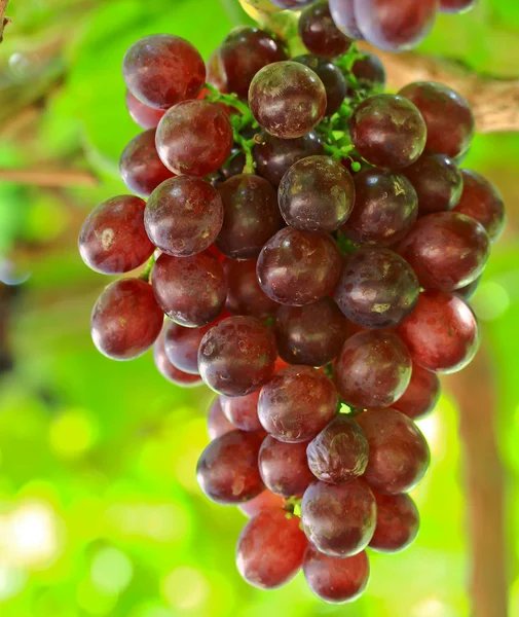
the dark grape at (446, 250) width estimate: 2.1 centimetres
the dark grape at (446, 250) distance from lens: 25.0 centimetres
